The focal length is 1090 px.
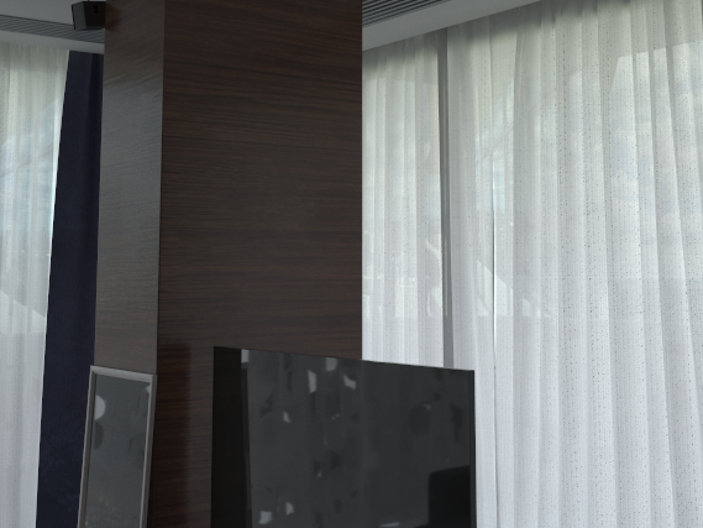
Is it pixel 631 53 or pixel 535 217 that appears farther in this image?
pixel 535 217

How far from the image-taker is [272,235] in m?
3.78

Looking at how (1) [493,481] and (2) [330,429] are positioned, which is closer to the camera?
(2) [330,429]

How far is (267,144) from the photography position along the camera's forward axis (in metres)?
3.77

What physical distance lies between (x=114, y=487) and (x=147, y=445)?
0.96ft

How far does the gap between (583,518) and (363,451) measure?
154 centimetres

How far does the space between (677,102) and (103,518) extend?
93.4 inches

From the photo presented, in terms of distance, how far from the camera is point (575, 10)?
4.09 metres

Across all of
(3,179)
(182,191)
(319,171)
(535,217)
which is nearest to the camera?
(182,191)

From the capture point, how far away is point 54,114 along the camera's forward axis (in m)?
5.11

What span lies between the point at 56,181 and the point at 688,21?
9.57ft

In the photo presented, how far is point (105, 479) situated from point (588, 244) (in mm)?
1869

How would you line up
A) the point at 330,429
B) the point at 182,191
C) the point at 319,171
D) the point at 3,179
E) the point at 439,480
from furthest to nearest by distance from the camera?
the point at 3,179 → the point at 319,171 → the point at 182,191 → the point at 330,429 → the point at 439,480

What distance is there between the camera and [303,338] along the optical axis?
3845mm

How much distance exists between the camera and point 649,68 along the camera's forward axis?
3.73 meters

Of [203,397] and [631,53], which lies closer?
[203,397]

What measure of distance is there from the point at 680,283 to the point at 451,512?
59.7 inches

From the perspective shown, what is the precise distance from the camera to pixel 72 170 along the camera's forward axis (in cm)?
509

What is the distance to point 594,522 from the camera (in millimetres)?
4010

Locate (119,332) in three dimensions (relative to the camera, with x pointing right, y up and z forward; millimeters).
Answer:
(-776, -221, 3774)

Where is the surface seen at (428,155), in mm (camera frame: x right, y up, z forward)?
(338, 480, 4796)

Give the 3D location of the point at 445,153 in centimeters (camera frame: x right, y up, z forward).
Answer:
(41, 48, 471)

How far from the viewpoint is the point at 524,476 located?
430 centimetres
